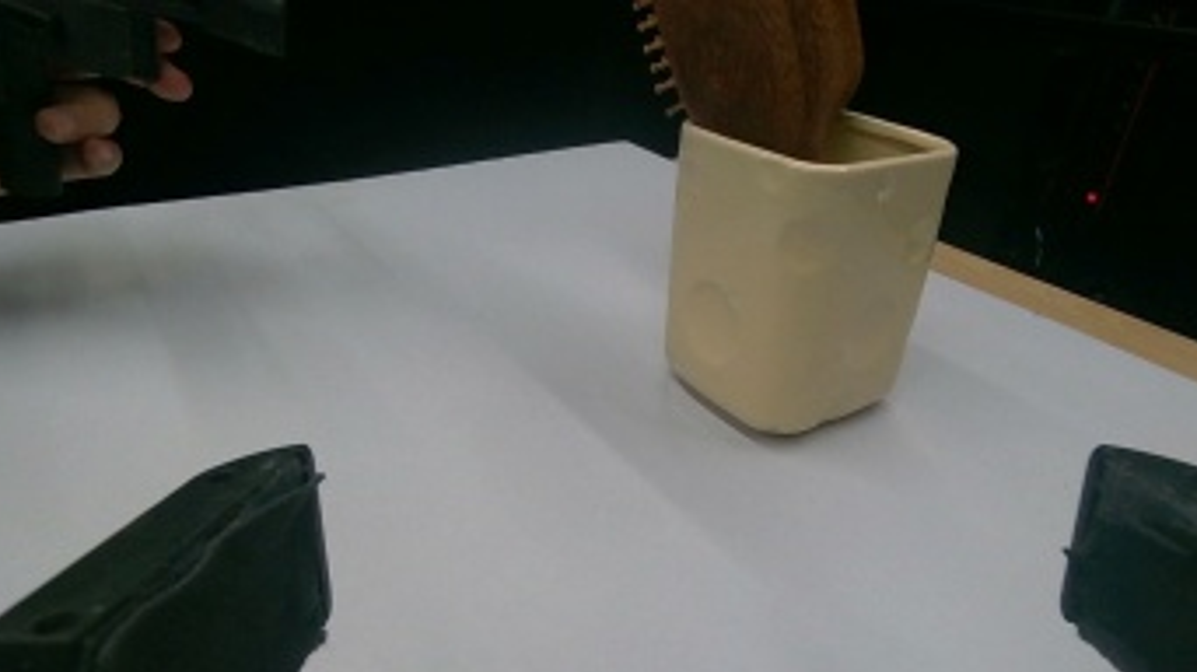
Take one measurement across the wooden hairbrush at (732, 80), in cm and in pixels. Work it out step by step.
True size ≈ 7.3 cm
Edges: (659, 80), (859, 80)
Apparent size = 859 - 659 = 200 px
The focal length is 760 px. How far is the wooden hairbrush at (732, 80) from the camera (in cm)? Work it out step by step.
Depth = focal length * true size / apparent size = 760 * 7.3 / 200 = 27.7 cm
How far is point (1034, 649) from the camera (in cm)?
22.2
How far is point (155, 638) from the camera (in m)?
0.060
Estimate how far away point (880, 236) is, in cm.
26.3
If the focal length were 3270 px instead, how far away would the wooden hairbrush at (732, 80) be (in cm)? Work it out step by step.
Depth = focal length * true size / apparent size = 3270 * 7.3 / 200 = 119.4 cm
